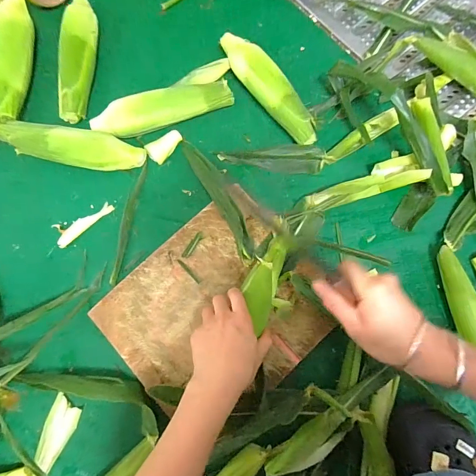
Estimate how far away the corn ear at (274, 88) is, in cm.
54.3
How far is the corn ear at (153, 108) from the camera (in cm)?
54.0
